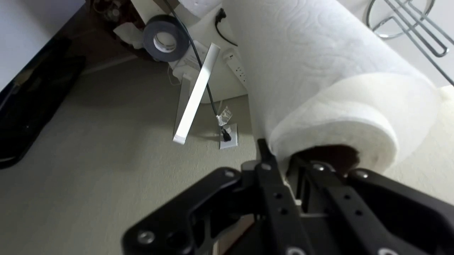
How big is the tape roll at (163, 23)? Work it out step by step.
Physical size ~ 15.7 cm
Edges: (150, 19), (178, 59)
Size in the image = sqrt((178 - 150)**2 + (59 - 19)**2) = 49 px
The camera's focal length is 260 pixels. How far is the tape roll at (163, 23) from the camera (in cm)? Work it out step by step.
Distance = focal length * physical size / size in the image = 260 * 15.7 / 49 = 83.3 cm
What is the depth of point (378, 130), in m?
0.12
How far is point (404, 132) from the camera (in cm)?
12.7
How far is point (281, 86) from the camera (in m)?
0.14
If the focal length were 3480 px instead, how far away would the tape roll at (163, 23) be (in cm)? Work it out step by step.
Distance = focal length * physical size / size in the image = 3480 * 15.7 / 49 = 1115.0 cm
